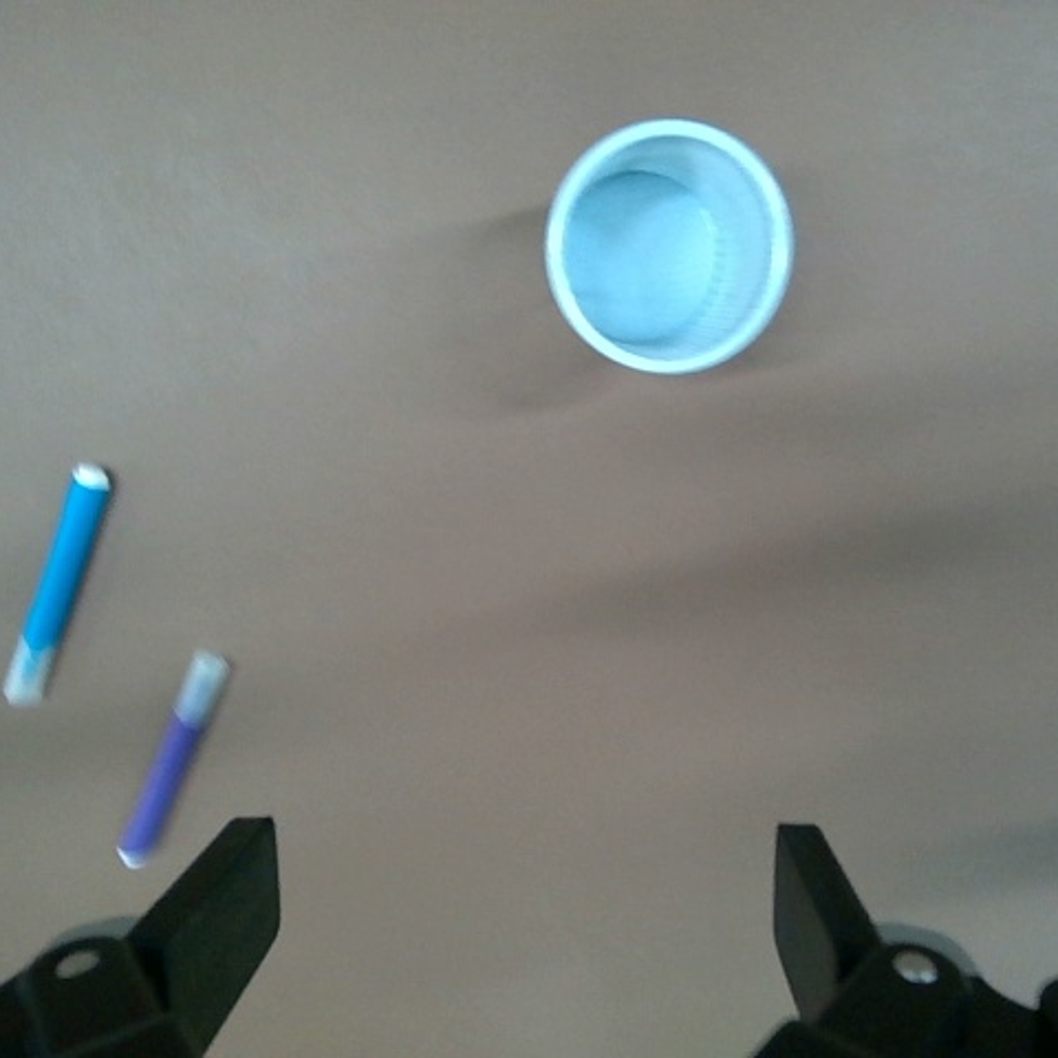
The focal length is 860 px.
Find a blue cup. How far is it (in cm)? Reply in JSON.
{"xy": [668, 245], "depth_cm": 40.2}
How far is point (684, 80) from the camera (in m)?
0.390
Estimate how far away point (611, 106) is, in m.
0.391
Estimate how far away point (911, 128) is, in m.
0.401
